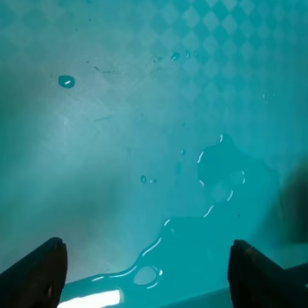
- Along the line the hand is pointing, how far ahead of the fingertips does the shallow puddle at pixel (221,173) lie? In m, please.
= 0.125
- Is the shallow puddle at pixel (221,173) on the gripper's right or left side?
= right
